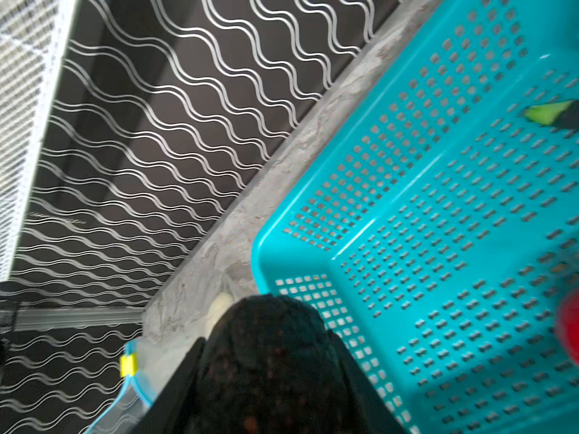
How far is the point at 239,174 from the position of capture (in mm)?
493

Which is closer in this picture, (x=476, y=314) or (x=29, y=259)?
(x=476, y=314)

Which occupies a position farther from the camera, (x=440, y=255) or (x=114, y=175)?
(x=114, y=175)

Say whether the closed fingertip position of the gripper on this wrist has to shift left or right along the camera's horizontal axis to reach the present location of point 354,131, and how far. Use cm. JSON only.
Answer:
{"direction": "right", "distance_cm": 6.6}

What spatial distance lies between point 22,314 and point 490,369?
89.0cm

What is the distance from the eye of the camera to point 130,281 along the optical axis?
0.63 meters

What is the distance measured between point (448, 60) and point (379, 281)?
0.20 metres

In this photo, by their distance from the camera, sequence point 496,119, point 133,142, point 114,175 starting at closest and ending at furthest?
point 496,119 → point 133,142 → point 114,175

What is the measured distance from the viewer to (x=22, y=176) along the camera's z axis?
0.21m

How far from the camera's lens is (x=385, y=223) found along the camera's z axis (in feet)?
0.94

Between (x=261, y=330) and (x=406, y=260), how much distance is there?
0.23 metres

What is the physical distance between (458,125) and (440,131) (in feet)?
0.06

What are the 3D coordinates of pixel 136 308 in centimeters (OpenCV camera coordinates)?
(-49.3, 27.4, 74.0)

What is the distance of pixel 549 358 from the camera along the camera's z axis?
0.646 ft

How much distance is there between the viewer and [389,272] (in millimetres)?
275

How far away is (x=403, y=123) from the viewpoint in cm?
22.9

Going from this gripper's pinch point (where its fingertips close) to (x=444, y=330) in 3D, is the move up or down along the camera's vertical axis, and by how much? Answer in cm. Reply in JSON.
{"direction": "down", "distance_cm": 4.8}

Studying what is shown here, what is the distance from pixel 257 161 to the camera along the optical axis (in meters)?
0.48

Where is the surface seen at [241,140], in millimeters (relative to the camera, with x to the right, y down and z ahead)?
(-91, -132, 436)

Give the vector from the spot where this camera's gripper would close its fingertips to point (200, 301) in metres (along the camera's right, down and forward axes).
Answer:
(-0.184, 0.121, 0.416)

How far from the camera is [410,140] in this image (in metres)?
0.24

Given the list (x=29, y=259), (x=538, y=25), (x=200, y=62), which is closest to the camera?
(x=538, y=25)

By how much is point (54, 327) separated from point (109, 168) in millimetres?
520

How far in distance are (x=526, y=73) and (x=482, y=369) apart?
9.48 inches

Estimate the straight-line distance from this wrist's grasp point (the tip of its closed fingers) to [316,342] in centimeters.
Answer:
3.2

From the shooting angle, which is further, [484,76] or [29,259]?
[29,259]

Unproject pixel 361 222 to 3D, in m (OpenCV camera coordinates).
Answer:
(0.082, 0.006, 0.295)
